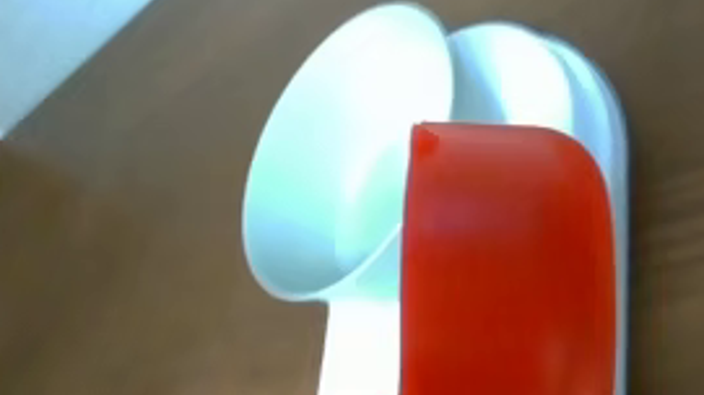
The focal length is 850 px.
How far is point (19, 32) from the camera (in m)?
0.861
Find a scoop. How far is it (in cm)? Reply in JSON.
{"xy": [507, 227], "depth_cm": 10.2}
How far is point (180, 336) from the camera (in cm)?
54.9
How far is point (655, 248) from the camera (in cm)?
30.7
